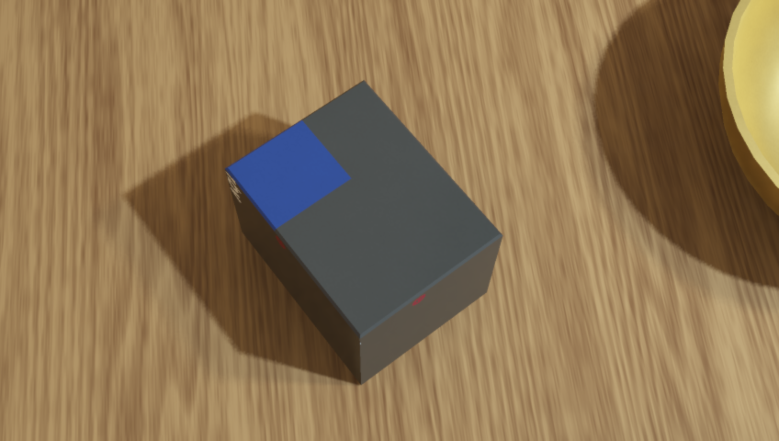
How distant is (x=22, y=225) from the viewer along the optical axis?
35.5 cm

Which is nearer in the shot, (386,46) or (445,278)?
(445,278)

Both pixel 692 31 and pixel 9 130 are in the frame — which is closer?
pixel 9 130

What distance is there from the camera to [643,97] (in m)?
0.382

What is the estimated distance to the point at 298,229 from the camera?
0.303m

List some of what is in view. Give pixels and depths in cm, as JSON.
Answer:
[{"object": "box", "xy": [364, 229], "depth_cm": 30.3}]

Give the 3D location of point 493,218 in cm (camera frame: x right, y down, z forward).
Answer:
(3.7, -0.1, 36.0)

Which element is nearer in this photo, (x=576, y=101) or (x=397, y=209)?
(x=397, y=209)

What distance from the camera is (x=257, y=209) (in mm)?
306

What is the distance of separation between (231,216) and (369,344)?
85 mm

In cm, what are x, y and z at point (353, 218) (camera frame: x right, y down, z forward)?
(-1.1, -0.1, 30.5)

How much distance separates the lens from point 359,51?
0.389 metres

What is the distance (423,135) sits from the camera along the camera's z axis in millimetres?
373

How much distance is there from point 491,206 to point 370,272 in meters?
0.079

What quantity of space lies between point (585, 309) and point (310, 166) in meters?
0.108

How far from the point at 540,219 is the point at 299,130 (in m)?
0.096

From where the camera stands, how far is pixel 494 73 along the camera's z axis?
386 millimetres

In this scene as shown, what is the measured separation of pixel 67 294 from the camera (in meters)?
0.345
